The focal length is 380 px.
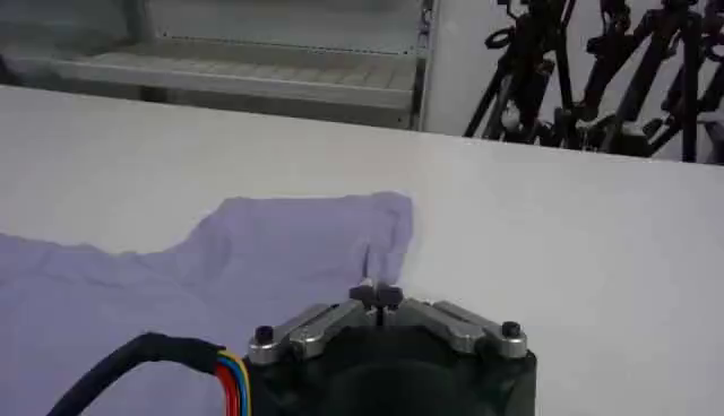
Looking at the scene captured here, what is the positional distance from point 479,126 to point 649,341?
1013 millimetres

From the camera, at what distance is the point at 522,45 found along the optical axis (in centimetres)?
79.3

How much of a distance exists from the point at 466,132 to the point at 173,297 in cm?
107.0

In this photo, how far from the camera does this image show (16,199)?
298 mm

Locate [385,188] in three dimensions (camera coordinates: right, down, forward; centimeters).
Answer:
(1.7, -2.4, 33.6)

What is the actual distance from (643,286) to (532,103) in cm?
63.2

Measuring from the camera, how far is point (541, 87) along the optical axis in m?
0.767

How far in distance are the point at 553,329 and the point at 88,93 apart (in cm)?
130.5

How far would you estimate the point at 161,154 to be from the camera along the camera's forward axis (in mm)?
373

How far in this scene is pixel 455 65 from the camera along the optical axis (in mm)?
1087

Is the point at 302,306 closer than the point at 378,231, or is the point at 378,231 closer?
the point at 302,306

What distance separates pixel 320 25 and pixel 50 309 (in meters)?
1.098

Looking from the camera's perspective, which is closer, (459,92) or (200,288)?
(200,288)

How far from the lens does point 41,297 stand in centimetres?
21.4

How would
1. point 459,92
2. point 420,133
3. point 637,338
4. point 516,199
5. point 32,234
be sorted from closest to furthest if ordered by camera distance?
point 637,338
point 32,234
point 516,199
point 420,133
point 459,92

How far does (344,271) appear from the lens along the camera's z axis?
0.243 m

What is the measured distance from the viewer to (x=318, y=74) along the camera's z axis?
913 mm

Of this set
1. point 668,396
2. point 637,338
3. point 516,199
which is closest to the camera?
point 668,396

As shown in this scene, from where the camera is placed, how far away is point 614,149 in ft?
2.926

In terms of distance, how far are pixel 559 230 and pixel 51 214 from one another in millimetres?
393

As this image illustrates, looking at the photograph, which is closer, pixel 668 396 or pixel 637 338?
pixel 668 396

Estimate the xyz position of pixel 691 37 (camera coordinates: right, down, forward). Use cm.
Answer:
(71.1, -38.8, 81.3)

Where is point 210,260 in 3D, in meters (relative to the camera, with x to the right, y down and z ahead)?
(-0.102, 0.030, 0.246)
